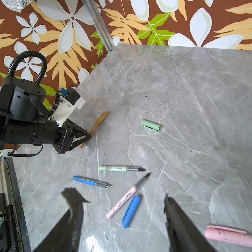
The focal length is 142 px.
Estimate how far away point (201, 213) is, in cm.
23.9
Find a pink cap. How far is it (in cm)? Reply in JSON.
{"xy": [230, 236], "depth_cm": 20.3}
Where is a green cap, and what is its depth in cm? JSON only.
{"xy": [151, 125], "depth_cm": 36.4}
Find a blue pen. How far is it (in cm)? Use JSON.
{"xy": [91, 181], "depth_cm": 35.3}
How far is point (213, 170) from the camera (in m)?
0.263
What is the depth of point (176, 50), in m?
0.497
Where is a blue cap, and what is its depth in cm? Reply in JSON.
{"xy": [131, 211], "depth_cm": 27.6}
